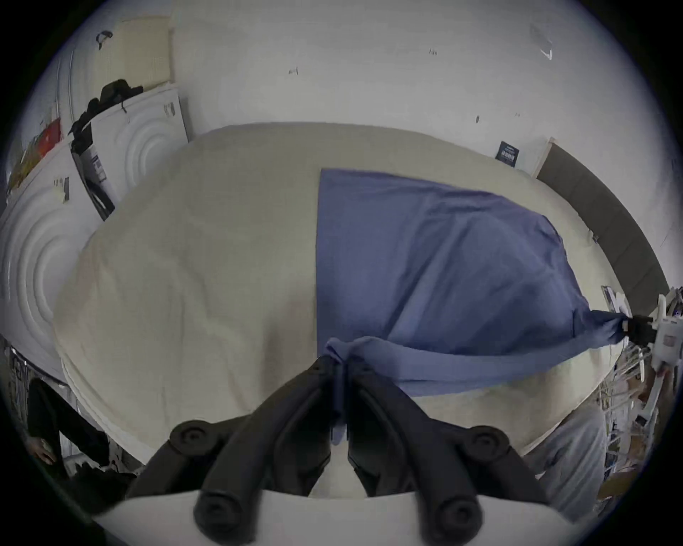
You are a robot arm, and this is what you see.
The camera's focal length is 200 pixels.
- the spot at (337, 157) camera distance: 18 inches.
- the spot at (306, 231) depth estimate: 11 inches.
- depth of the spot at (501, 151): 32 inches.
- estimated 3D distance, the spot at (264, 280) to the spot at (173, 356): 6 inches.
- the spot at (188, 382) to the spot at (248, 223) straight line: 9 inches.
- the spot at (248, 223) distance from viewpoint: 11 inches.
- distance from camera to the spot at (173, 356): 6 inches.
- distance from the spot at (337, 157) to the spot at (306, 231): 11 inches.
